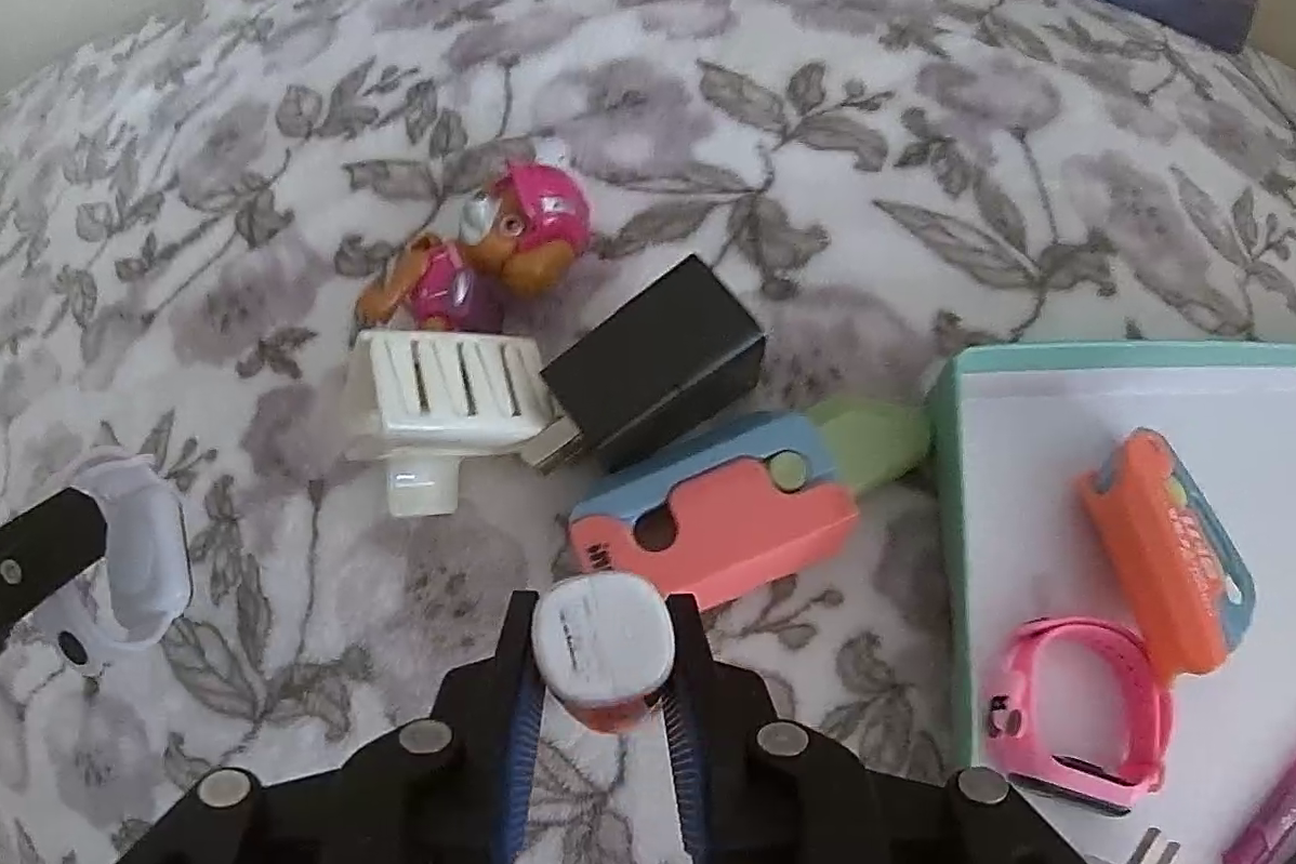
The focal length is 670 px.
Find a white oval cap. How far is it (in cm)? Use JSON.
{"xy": [603, 628], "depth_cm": 9.6}
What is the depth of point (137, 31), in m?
0.380
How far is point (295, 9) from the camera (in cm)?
32.4
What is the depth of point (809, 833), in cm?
6.0
